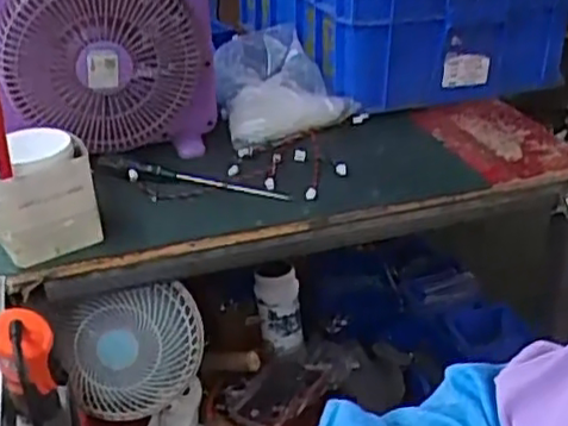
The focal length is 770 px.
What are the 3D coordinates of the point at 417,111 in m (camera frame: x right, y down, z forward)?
(0.199, -0.152, 1.150)

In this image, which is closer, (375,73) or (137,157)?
(137,157)

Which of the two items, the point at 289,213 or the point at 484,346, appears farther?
the point at 484,346

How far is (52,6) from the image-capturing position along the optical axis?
84.4 cm

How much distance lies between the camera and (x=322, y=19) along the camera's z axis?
113.0 cm

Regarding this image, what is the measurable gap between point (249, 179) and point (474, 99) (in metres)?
0.460

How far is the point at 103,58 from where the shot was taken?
2.924 feet

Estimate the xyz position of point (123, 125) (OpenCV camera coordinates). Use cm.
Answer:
(-20.4, -11.1, 97.1)

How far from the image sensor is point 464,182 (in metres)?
0.980

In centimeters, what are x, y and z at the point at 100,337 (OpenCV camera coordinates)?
(-22.7, 15.4, 94.6)

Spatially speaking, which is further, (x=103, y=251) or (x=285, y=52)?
(x=285, y=52)

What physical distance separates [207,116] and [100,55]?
0.215 metres

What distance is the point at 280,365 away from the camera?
3.719 ft

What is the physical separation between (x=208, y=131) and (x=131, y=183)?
17.9cm

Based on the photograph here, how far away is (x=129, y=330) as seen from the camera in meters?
0.957

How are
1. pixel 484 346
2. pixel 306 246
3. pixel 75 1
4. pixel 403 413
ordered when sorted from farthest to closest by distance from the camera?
pixel 484 346, pixel 306 246, pixel 75 1, pixel 403 413

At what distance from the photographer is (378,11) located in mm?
1029

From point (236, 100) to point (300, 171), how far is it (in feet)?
0.639

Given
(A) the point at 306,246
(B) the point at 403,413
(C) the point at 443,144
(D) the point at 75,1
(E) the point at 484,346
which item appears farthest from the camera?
(E) the point at 484,346

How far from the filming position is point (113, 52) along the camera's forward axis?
893mm

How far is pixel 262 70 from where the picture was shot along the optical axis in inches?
44.90

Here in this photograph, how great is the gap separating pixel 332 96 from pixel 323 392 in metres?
0.436

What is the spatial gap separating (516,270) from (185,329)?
0.838 metres
